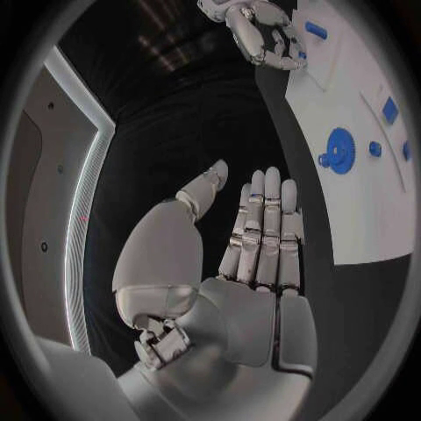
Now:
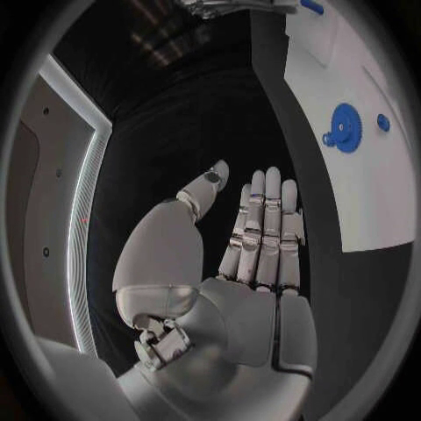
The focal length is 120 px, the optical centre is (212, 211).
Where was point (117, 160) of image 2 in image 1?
[118, 161]
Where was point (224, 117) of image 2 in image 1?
[225, 126]
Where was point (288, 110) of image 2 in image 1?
[287, 125]
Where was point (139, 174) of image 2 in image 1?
[140, 177]
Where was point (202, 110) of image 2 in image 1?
[204, 118]
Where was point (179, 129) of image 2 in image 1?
[181, 135]
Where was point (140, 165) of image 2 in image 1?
[142, 168]
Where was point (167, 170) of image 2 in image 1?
[168, 175]
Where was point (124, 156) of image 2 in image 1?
[125, 158]
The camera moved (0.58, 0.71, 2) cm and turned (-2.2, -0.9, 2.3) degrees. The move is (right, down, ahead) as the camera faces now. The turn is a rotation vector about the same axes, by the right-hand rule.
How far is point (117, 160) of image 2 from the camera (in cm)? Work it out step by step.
Match in image 1: (118, 161)
Lens distortion: too large to triangulate
Depth by eye: about 99.3 cm
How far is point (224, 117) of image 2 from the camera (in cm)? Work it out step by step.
Match in image 1: (225, 126)
Lens distortion: too large to triangulate
Depth by eye: about 71.5 cm
